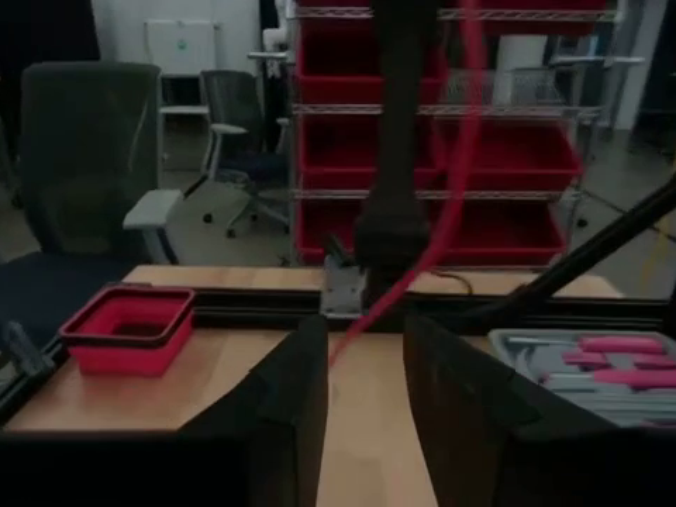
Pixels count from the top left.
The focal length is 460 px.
(1) Who's closer to the camera, the surface at 416,482 or the surface at 206,33?
Solution: the surface at 416,482
(2) 0.05 m — is the surface at 318,338 closer than that to the camera? Answer yes or no.
Solution: no
(3) Work out whether the surface at 457,109 or the surface at 589,100 is the more distant one.
Solution: the surface at 589,100
(4) The surface at 500,100 and the surface at 347,452: which is further from the camera?
Solution: the surface at 500,100
(5) what's the real distance the surface at 347,452 to the surface at 500,100
Measure in m.
Solution: 1.96 m
